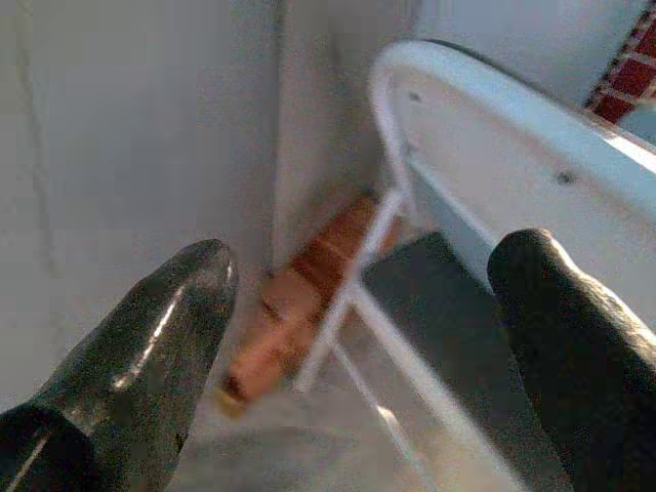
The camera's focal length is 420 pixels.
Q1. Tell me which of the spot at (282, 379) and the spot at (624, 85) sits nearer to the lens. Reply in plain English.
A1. The nearer to the camera, of the spot at (282, 379) and the spot at (624, 85), is the spot at (624, 85).

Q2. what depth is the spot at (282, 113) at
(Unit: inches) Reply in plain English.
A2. Along the camera's viewing axis, the spot at (282, 113) is 22.0 inches out.

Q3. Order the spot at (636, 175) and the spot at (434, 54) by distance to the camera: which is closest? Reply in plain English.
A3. Between the spot at (434, 54) and the spot at (636, 175), the nearer to the camera turns out to be the spot at (636, 175).

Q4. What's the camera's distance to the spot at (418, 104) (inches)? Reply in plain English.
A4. Along the camera's viewing axis, the spot at (418, 104) is 13.1 inches out.

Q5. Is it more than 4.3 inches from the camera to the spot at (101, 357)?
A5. Nope

